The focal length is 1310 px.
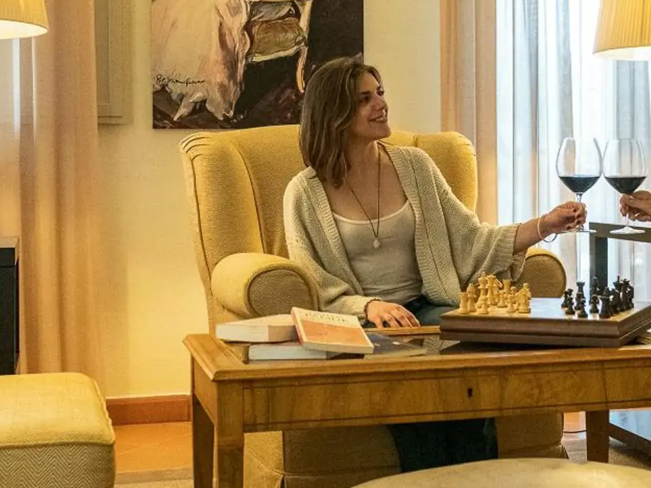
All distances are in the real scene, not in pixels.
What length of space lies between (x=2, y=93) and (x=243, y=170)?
102 centimetres

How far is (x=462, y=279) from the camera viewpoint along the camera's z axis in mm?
3120

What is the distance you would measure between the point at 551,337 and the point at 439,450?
0.58m

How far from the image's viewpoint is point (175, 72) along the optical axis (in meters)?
4.10

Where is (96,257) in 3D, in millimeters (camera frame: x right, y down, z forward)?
(-690, 39, 4079)

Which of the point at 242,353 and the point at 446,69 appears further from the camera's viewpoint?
the point at 446,69

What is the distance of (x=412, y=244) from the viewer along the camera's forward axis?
3.08 metres

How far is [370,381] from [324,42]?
7.26 ft

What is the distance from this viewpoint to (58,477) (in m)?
1.97

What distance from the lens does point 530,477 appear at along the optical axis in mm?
2019

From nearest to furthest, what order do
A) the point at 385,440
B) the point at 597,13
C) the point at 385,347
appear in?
the point at 385,347, the point at 385,440, the point at 597,13

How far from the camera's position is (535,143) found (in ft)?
14.0

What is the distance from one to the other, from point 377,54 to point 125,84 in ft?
2.68

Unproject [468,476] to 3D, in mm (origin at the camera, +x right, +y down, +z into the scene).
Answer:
(221, 358, 2034)

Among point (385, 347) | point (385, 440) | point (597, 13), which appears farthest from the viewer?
point (597, 13)

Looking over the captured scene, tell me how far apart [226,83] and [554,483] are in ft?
7.84

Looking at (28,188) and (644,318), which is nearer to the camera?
(644,318)

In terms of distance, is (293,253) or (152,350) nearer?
(293,253)

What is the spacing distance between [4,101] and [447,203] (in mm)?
1529

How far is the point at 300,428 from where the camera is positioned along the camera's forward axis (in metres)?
2.19

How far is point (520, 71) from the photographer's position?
4.28 m

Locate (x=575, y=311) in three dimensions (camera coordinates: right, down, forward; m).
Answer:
(0.44, 0.12, 2.32)

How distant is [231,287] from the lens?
2882mm
